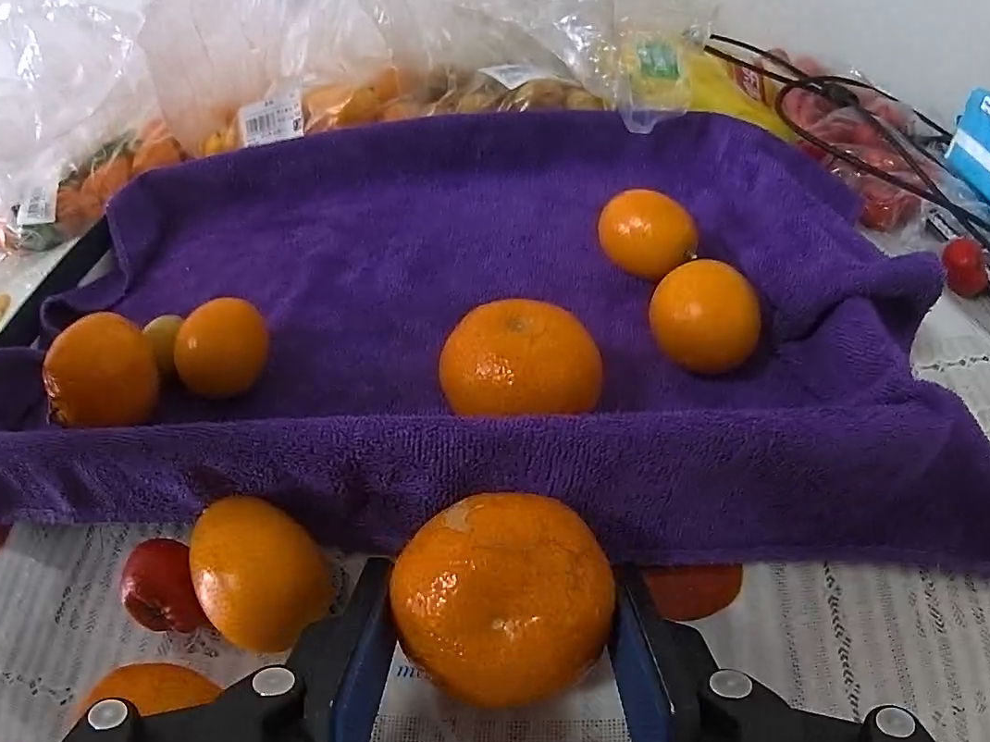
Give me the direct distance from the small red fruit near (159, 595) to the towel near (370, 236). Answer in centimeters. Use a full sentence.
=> Measured in 3D, the distance from the small red fruit near (159, 595) to the towel near (370, 236) is 17.5 centimeters.
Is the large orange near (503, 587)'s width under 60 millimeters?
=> Yes.
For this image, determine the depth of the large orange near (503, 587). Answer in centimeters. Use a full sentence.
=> The large orange near (503, 587) appears at a camera distance of 9.4 centimeters.
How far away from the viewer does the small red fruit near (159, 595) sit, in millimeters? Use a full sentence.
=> Seen from the camera, the small red fruit near (159, 595) lies at a depth of 116 millimeters.
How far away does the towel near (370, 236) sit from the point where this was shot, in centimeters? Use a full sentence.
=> From the lens, the towel near (370, 236) is about 23.6 centimeters away.
